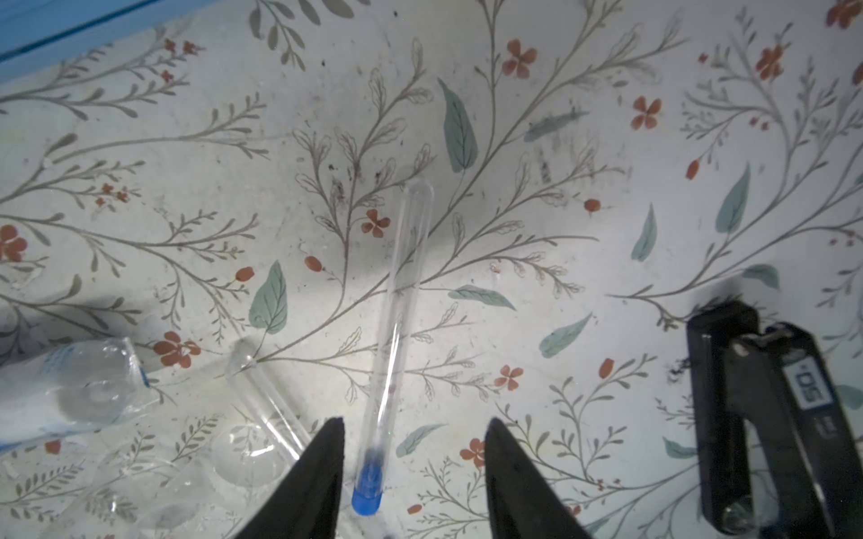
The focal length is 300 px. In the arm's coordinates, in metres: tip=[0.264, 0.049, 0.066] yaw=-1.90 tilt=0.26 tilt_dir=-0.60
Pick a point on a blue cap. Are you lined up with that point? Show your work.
Blue cap: at (366, 491)
Where the gripper would land: (404, 344)
Gap right in the picture ~ -0.020 m
Gap up in the picture ~ -0.072 m
Picture right, in the arm's axes = (cos(yaw), sin(yaw)) = (cos(-1.90), sin(-1.90)) = (-0.323, -0.946)
Picture up, in the arm's axes = (-sin(yaw), cos(yaw)) = (0.946, -0.323)
Move = gap right * picture right + gap up * picture up = -0.020 * (-0.323, -0.946) + (-0.072) * (0.946, -0.323) = (-0.062, 0.042) m
New position = tip + move = (0.264, 0.049) + (-0.062, 0.042) = (0.202, 0.091) m
Distance to move = sqrt((-0.062)**2 + 0.042**2) = 0.075 m
Lined up (within 0.02 m)? 0.075 >= 0.02, so no
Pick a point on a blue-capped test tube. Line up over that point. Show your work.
Blue-capped test tube: at (415, 216)
Where the gripper would land: (404, 344)
Gap right in the picture ~ 0.006 m
Gap up in the picture ~ 0.059 m
Picture right, in the arm's axes = (cos(yaw), sin(yaw)) = (cos(-1.90), sin(-1.90)) = (-0.323, -0.946)
Picture up, in the arm's axes = (-sin(yaw), cos(yaw)) = (0.946, -0.323)
Move = gap right * picture right + gap up * picture up = 0.006 * (-0.323, -0.946) + 0.059 * (0.946, -0.323) = (0.054, -0.025) m
New position = tip + move = (0.264, 0.049) + (0.054, -0.025) = (0.318, 0.024) m
Distance to move = sqrt(0.054**2 + (-0.025)**2) = 0.060 m
Already lined up (within 0.02 m)? 0.060 >= 0.02, so no
